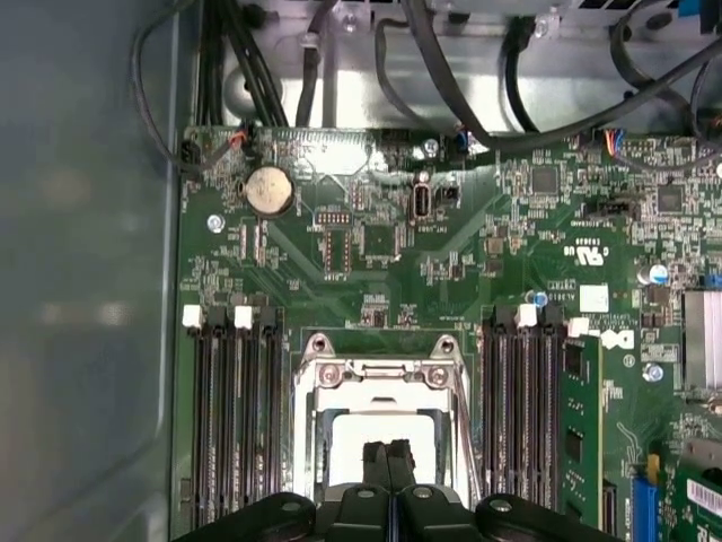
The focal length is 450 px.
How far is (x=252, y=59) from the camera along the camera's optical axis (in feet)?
0.68

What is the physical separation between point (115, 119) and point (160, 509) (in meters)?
0.16

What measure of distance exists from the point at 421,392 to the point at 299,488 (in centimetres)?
6.6

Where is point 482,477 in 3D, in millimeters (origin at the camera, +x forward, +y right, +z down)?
(192, 53, 87)

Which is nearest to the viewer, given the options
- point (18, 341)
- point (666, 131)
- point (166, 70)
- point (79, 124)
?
point (18, 341)

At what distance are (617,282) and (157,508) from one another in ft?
0.73

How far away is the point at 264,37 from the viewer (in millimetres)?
220

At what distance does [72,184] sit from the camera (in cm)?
12.6

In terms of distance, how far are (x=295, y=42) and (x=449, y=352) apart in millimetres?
166

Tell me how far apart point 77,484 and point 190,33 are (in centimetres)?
19.0

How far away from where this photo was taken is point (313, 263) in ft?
0.65

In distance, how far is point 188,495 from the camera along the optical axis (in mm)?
190

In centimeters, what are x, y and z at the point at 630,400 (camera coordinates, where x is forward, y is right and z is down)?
(19.7, 12.1, 5.5)

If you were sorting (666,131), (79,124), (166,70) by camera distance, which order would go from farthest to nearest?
(666,131) > (166,70) > (79,124)

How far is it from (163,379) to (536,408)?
0.16 metres

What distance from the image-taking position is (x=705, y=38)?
8.60 inches

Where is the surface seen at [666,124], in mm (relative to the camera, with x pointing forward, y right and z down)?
(214, 149, -73)

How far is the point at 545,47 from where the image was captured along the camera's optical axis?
217 mm

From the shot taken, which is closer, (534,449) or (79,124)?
(79,124)

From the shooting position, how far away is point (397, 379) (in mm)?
189

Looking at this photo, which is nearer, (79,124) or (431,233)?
(79,124)

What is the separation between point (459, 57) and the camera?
0.22 metres

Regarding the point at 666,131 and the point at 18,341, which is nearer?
the point at 18,341
